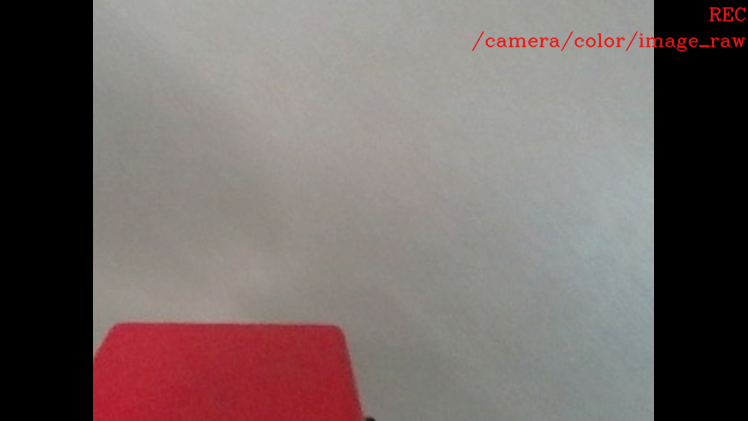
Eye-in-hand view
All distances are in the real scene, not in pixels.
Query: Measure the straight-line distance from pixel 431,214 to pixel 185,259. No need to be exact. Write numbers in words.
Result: Three inches.
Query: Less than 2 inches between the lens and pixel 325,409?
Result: No.
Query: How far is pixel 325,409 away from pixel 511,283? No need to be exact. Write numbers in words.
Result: Six inches.
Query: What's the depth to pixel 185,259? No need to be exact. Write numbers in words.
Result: Nine inches.
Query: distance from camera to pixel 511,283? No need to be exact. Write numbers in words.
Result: Ten inches.
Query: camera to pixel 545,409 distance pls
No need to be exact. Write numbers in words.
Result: Ten inches.
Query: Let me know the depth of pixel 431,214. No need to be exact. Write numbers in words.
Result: Nine inches.
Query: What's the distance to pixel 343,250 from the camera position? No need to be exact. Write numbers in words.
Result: Nine inches.
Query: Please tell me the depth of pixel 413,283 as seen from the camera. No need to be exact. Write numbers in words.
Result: Ten inches.
